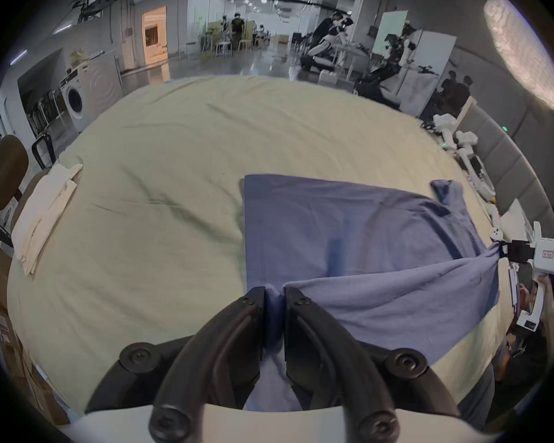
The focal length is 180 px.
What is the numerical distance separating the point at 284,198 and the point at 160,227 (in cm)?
17.7

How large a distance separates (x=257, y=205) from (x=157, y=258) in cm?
14.7

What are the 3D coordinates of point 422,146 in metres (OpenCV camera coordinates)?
(0.569, -0.288, 0.488)

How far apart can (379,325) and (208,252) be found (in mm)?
222

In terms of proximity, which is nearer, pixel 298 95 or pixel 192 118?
pixel 192 118

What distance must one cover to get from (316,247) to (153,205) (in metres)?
0.234

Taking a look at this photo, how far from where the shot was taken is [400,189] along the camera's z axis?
0.301 metres

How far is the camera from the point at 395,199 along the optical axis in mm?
283

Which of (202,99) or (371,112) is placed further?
(371,112)

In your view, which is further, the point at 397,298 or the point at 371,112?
the point at 371,112

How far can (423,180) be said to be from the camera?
0.351 metres

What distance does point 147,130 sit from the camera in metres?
0.316

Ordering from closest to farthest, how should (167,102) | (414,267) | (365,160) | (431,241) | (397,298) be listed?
(397,298) < (414,267) < (431,241) < (365,160) < (167,102)

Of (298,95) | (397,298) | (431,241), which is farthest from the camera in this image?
(298,95)

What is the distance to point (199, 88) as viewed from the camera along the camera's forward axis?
483 mm

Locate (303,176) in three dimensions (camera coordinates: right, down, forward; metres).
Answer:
(0.043, -0.074, 0.281)

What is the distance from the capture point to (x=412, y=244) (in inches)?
9.45

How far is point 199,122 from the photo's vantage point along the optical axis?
34.1cm

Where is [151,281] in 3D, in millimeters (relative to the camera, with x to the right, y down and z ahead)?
(-145, 71, 164)

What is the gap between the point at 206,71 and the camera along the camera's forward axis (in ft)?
7.604

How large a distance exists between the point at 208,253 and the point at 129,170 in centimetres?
23.8

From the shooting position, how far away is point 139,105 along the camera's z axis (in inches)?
16.13

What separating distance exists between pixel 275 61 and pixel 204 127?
478.8 centimetres
